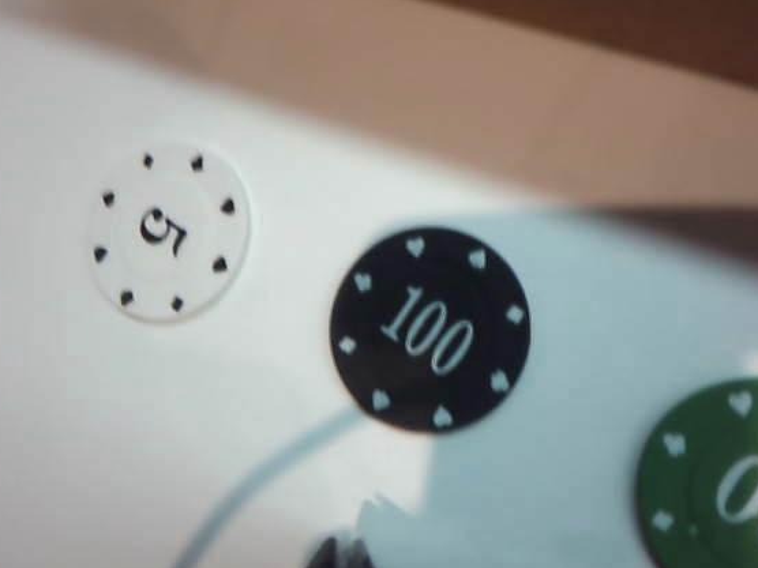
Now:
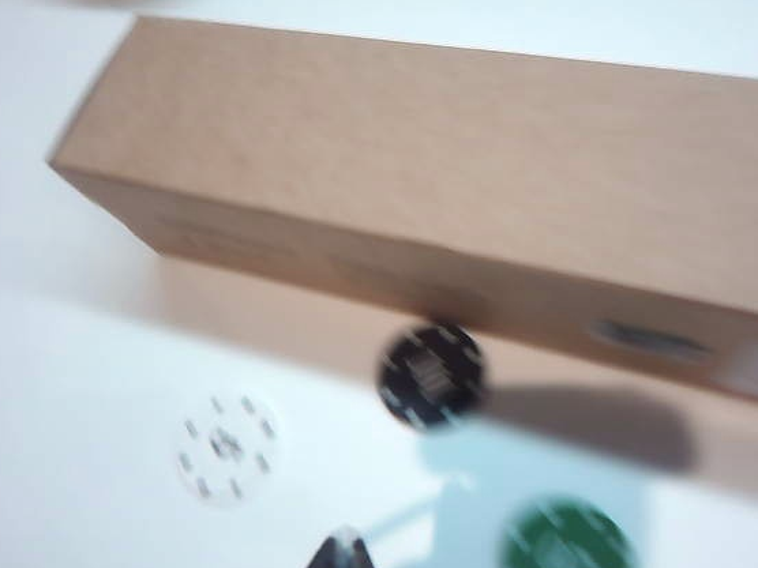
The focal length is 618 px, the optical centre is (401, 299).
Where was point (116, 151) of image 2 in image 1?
out of view
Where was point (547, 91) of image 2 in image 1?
out of view
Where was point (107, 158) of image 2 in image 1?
out of view
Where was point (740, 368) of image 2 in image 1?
out of view
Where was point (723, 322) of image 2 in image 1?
out of view
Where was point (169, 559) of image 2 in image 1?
[79, 388]
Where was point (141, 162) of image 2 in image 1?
out of view
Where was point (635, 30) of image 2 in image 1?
out of view
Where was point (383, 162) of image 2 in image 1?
out of view
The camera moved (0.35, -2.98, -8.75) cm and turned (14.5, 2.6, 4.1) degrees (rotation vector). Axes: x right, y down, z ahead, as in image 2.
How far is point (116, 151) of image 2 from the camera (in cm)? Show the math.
Same point in image 1: out of view, so can't triangulate
Estimated depth ~ 19.2 cm
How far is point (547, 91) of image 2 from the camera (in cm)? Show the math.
Same point in image 1: out of view, so can't triangulate
Estimated depth ~ 16.1 cm
